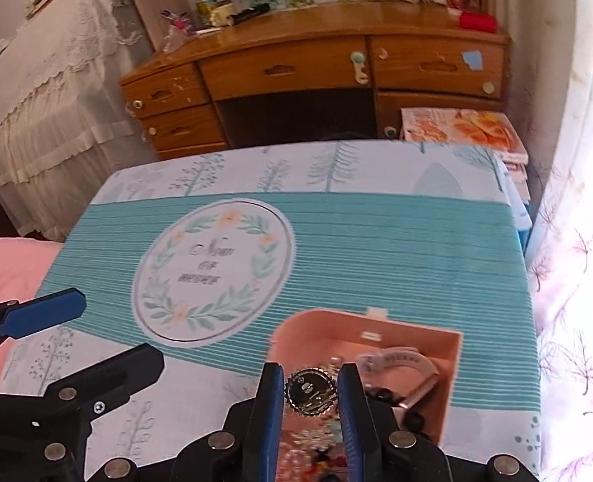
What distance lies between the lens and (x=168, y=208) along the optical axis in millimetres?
469

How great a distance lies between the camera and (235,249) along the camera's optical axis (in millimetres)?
378

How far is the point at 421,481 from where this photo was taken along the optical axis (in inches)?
2.13

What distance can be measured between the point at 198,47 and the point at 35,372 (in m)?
1.000

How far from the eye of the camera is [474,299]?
0.271 meters

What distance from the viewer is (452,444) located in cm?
19.7

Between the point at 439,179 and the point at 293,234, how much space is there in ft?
0.611

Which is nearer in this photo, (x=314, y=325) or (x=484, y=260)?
(x=314, y=325)

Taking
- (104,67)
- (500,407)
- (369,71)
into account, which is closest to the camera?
(500,407)

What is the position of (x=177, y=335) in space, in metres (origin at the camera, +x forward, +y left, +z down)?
(0.319, 0.120, 0.092)

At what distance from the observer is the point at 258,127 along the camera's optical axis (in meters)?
1.040

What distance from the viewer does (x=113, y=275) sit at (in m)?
0.407

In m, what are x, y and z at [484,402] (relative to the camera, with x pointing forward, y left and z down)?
(0.211, -0.145, 0.118)

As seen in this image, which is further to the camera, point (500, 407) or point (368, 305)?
point (368, 305)

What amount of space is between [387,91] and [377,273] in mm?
667

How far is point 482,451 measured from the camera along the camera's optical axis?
18.6cm

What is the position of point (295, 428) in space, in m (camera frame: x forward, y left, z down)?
(0.224, 0.002, 0.136)

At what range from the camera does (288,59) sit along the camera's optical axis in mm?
817

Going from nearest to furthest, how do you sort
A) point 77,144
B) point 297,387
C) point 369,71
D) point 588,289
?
point 297,387 < point 588,289 < point 369,71 < point 77,144

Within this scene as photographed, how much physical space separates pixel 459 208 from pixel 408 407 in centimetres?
23.3

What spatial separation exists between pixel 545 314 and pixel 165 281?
59.5 centimetres

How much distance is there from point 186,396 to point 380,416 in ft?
0.793
